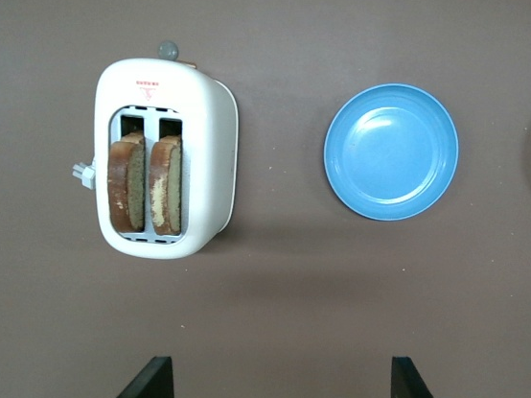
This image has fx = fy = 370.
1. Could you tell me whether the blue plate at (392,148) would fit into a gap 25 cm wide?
yes
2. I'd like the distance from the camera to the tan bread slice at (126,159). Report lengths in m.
0.370 m
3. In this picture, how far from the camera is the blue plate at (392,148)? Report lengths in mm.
555 mm
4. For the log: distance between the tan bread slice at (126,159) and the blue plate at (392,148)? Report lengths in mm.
363 mm
